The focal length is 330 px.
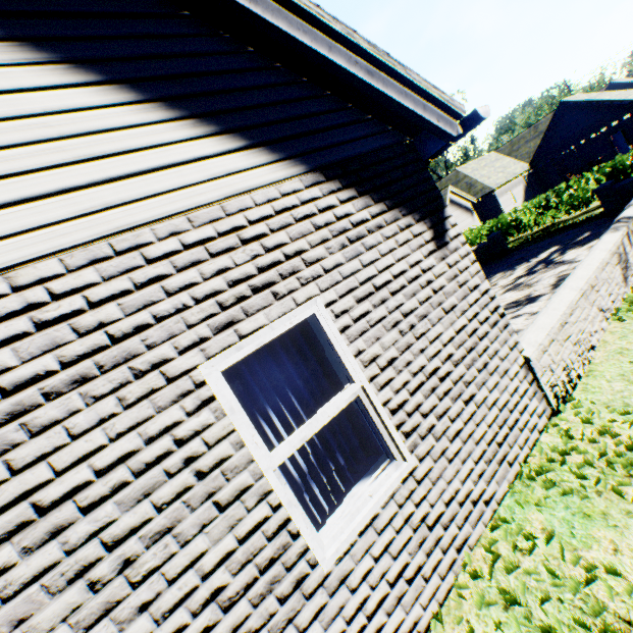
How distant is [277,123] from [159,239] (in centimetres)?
146

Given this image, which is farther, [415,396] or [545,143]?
[545,143]

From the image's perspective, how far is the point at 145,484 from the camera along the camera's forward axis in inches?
71.2

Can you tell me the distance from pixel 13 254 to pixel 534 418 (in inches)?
183

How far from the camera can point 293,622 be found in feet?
6.60

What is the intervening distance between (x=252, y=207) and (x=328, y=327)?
1086 mm

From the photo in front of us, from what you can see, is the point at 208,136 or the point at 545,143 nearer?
the point at 208,136

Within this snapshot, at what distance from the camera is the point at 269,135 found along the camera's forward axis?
2.68 m

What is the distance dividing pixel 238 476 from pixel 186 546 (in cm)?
43

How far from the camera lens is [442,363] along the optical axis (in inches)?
121

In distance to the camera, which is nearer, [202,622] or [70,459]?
[70,459]

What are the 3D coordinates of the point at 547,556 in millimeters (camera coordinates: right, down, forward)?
(1707, 1766, 2387)

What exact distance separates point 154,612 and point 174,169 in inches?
103

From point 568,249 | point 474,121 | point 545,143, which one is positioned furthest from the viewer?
point 545,143

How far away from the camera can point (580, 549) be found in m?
2.32

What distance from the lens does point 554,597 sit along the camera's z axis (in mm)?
2127

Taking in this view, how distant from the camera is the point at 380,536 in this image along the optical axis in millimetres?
2409

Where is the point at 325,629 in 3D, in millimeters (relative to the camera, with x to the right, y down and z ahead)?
(60, 2007, 2094)

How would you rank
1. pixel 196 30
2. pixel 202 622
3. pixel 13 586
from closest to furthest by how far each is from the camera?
pixel 13 586 → pixel 202 622 → pixel 196 30

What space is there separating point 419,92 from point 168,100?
7.23 ft

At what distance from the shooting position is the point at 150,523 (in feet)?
5.85

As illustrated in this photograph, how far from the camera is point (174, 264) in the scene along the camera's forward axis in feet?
6.96

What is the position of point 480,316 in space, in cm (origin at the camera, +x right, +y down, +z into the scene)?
(177, 0, 350)
